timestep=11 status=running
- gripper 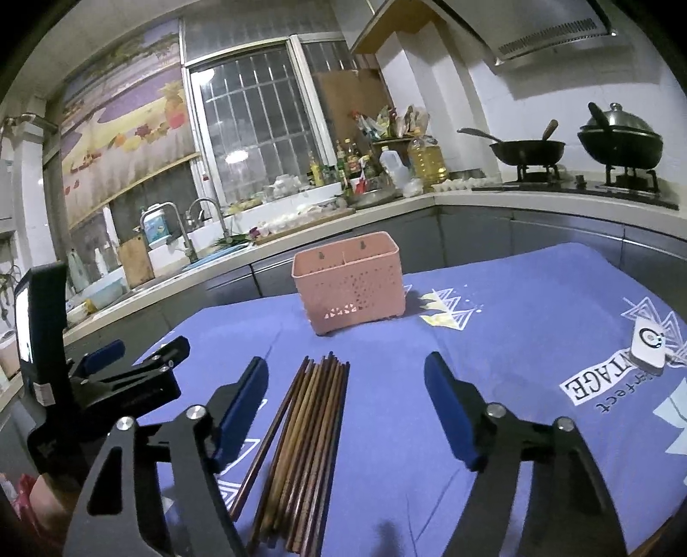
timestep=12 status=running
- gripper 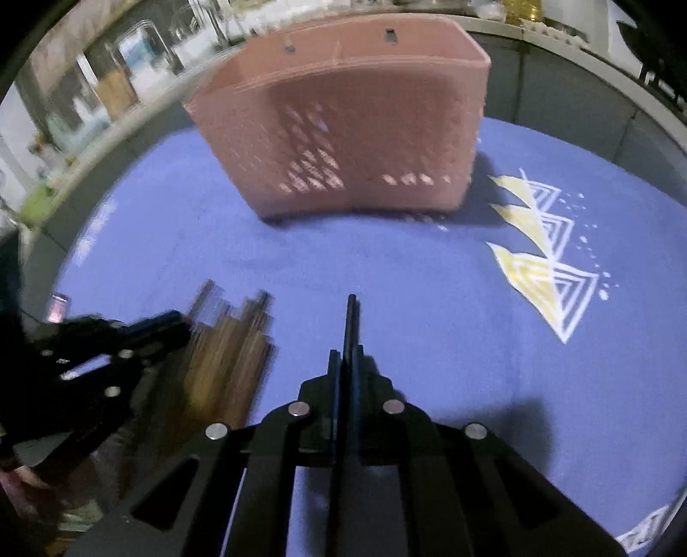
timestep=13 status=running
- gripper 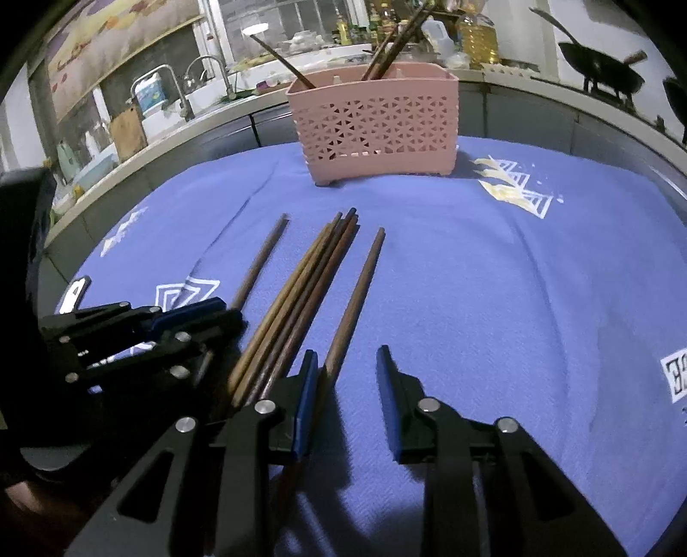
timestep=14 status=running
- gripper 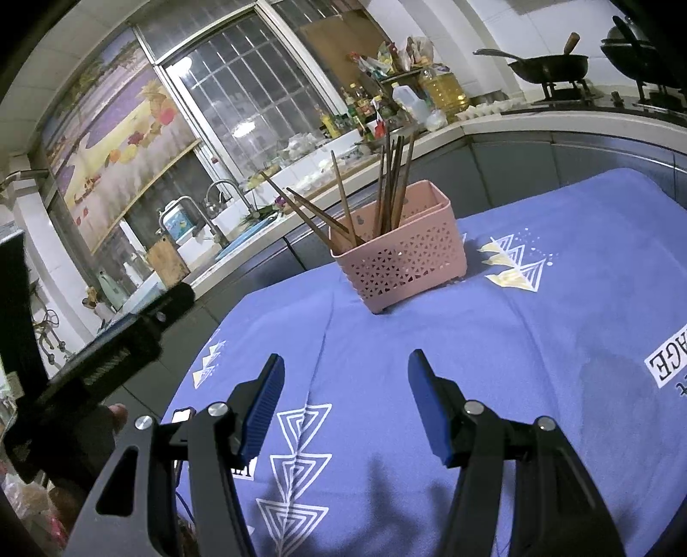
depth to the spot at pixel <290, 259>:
85 cm
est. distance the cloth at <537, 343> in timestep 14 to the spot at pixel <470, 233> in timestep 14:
26 cm
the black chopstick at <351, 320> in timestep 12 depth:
14 cm
